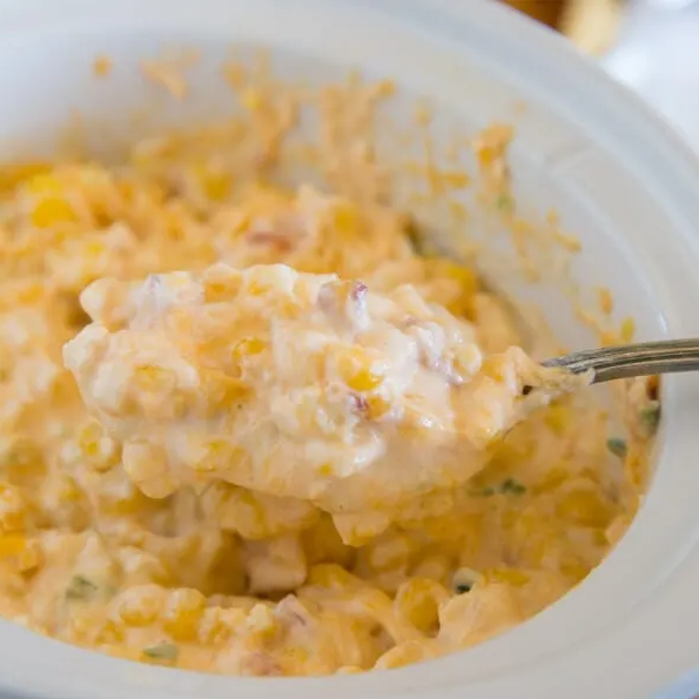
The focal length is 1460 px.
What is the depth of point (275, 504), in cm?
22.2
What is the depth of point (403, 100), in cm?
26.5
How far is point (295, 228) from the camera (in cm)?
26.9
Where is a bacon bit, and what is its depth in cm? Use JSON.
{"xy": [270, 240], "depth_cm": 26.5}
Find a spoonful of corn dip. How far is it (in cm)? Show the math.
Pixel: (297, 388)
Opposite edges: (65, 360), (579, 384)
Size in the image = √((579 - 65)² + (384 - 360)²) = 515 px
Real size ≈ 7.5 cm
Distance from the camera = focal length × real size / size in the image = 1460 × 7.5 / 515 = 21.3 cm
